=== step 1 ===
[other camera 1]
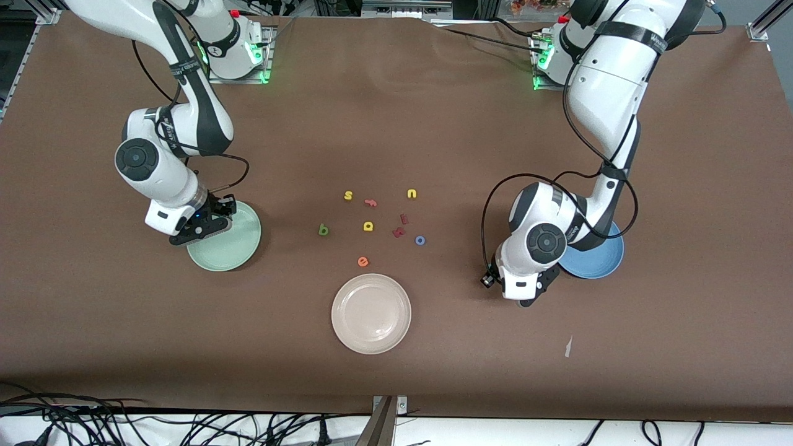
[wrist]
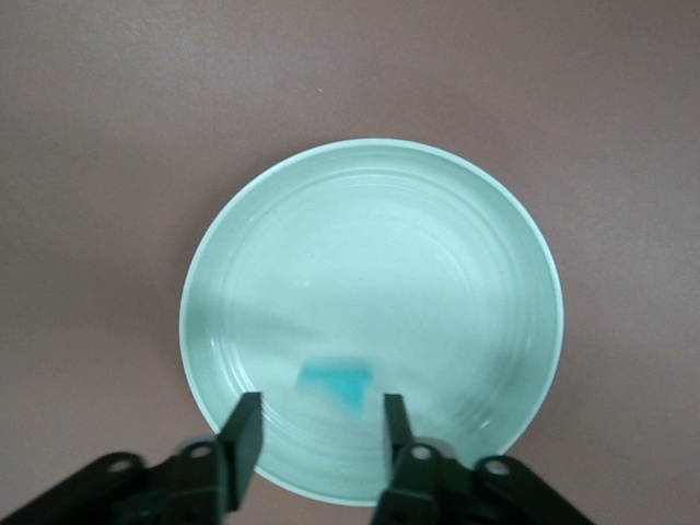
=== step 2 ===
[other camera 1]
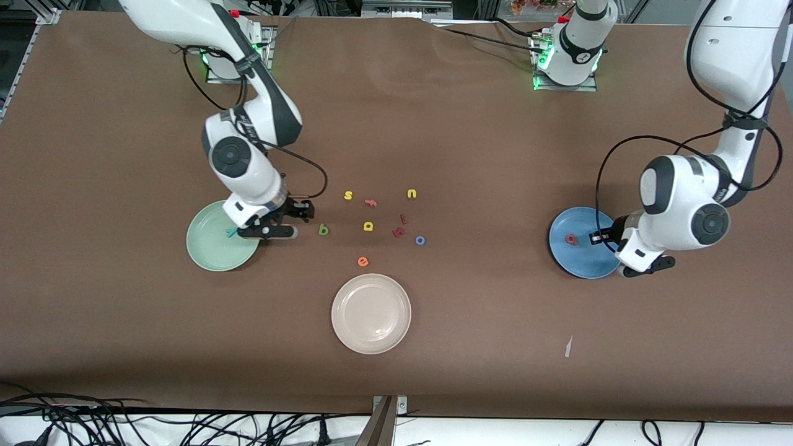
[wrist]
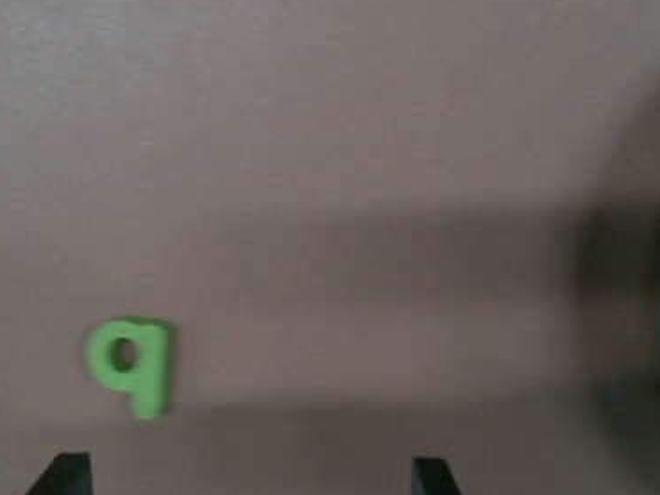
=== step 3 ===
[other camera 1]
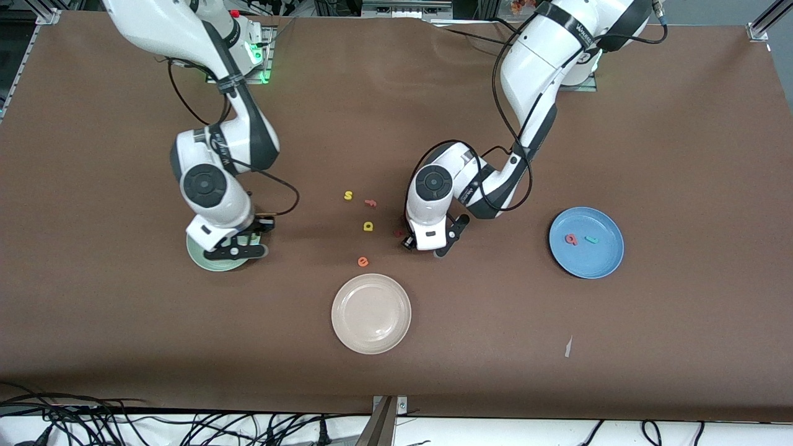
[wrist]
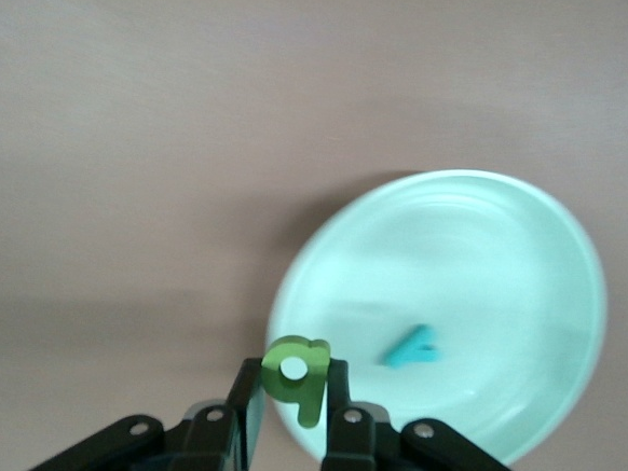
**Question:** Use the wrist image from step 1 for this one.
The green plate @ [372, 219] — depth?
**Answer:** 22.8 centimetres

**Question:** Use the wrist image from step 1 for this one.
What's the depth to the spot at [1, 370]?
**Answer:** 24.3 centimetres

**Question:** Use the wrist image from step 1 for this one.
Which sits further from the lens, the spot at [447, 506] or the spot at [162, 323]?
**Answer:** The spot at [162, 323]

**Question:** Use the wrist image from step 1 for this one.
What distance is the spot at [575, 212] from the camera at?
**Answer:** 23.7 centimetres

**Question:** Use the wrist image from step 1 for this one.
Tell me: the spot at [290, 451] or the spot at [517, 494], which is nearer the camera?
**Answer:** The spot at [517, 494]

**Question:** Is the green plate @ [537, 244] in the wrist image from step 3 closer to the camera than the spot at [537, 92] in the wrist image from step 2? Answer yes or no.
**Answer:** No

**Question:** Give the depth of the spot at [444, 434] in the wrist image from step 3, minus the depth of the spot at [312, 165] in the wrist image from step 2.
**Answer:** -11.0 centimetres

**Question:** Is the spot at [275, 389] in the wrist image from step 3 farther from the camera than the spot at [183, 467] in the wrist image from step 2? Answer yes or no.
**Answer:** No

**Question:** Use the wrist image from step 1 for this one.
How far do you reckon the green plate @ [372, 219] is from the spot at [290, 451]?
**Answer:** 14.0 centimetres

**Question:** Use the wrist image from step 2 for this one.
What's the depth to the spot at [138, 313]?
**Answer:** 22.5 centimetres

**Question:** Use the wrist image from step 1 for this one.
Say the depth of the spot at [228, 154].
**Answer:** 22.6 centimetres

